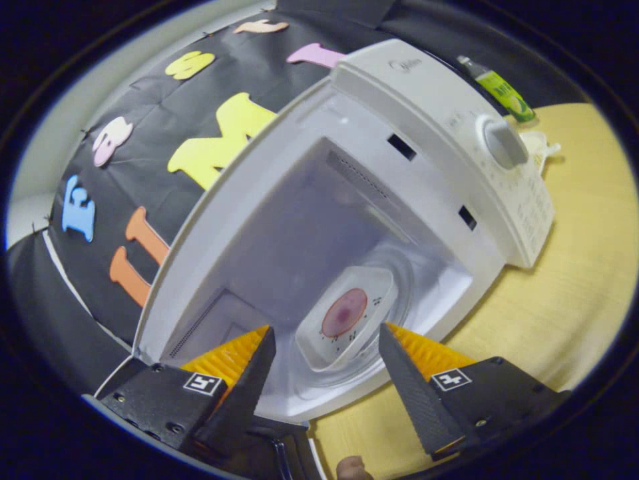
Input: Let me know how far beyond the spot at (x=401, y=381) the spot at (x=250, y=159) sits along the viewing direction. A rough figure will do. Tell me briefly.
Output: Just about 3 centimetres.
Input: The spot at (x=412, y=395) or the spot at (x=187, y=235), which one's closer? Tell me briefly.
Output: It's the spot at (x=412, y=395).
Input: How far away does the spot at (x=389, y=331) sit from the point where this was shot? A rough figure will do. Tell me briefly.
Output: It's 12 centimetres away.
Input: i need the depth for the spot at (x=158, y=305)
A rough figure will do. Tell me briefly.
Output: It's 12 centimetres away.
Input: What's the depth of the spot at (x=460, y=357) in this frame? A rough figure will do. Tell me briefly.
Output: Looks like 8 centimetres.
